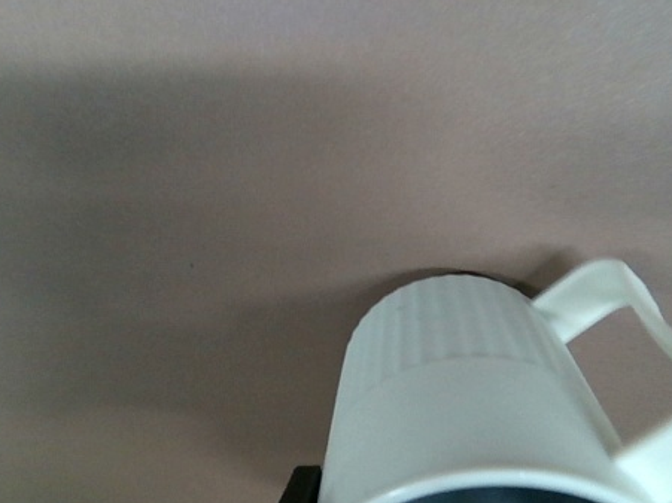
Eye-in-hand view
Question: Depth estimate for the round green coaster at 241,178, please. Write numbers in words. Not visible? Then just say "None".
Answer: None

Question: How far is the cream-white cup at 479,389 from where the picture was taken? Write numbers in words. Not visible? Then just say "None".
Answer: Twelve centimetres

